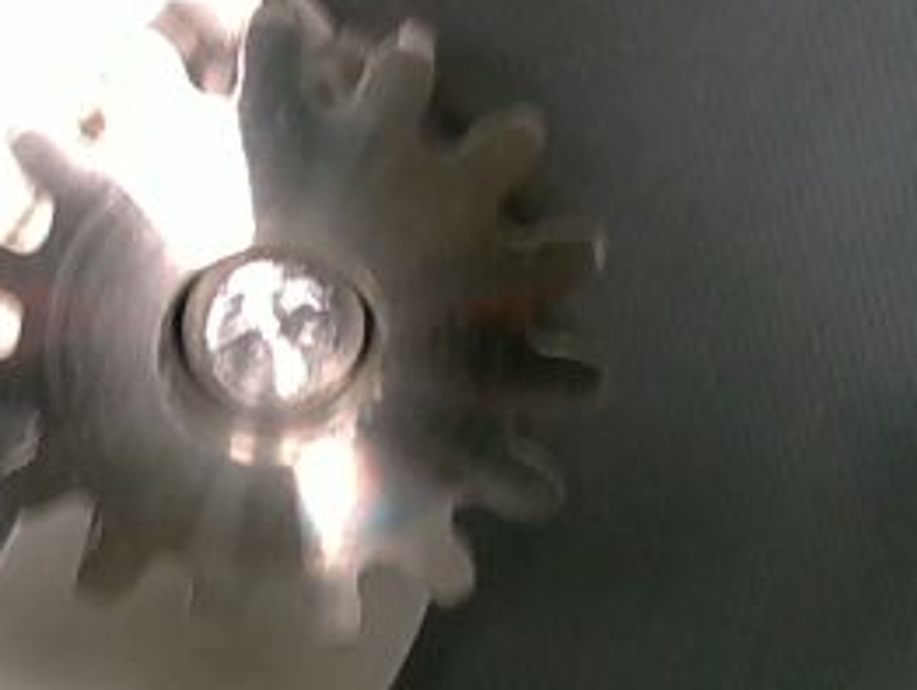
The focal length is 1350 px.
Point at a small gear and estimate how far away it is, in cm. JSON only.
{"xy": [278, 337], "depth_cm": 10.3}
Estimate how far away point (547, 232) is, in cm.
10.1
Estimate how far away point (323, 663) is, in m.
0.147
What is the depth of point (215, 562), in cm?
10.5
